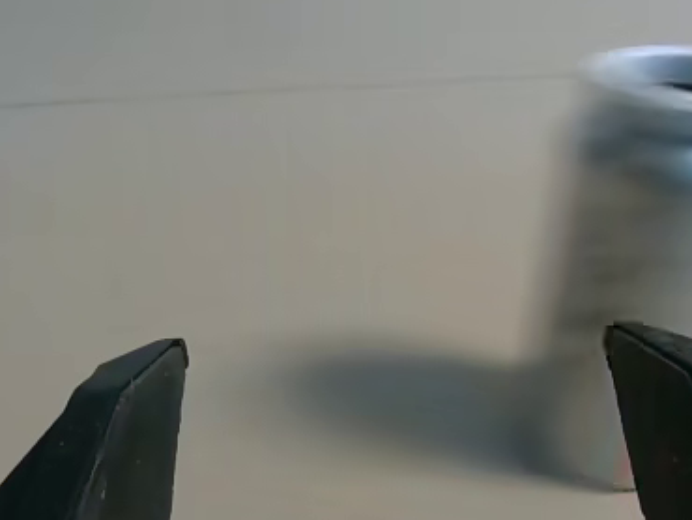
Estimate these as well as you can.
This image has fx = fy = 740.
Operator: distance camera the spot at (94, 401)
(Unit: cm)
Robot: 9.8 cm
Operator: What's the depth of the spot at (57, 517) in this frame? (Unit: cm)
Robot: 7.7 cm
Operator: What is the distance between the camera and the spot at (642, 356)? (Unit: cm)
Robot: 11.4 cm
Operator: Can you tell me whether the spot at (552, 139) or the spot at (90, 444) is closer to the camera?
Robot: the spot at (90, 444)
Operator: Judging from the image, how far is the spot at (57, 517) from the spot at (520, 431)? (Unit: cm)
Robot: 18.2 cm
Operator: Depth estimate for the spot at (520, 431), please. (Unit: cm)
Robot: 23.4 cm
